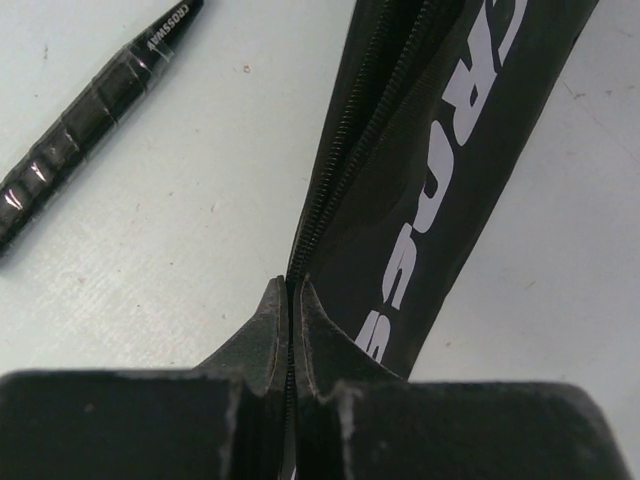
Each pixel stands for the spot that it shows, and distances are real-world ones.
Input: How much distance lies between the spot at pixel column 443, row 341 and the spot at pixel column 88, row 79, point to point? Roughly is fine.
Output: Approx. 27 cm.
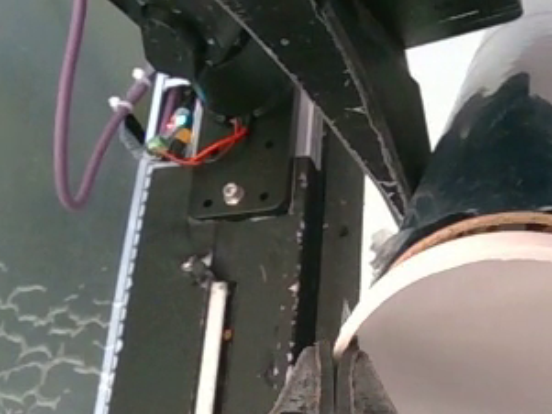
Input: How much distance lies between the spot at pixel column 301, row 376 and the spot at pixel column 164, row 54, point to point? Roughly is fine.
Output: Approx. 38 cm.
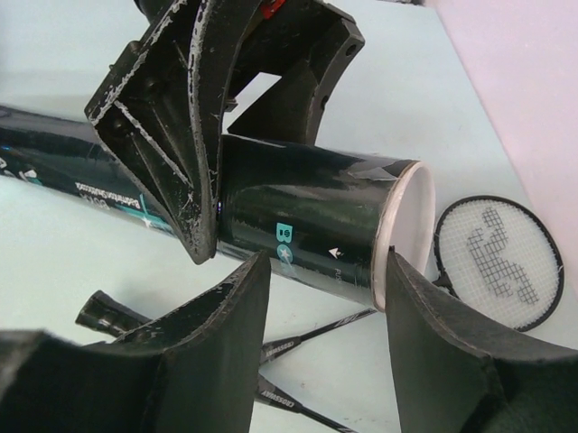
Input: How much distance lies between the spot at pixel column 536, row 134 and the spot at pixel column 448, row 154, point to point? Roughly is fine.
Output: Approx. 15 cm.
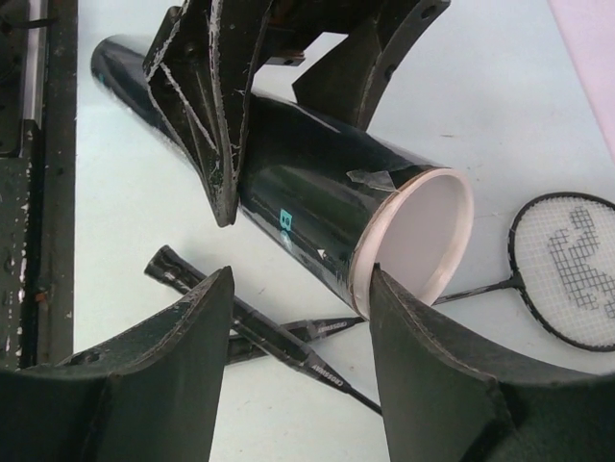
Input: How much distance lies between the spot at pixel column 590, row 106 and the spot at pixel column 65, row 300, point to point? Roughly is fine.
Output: Approx. 74 cm.
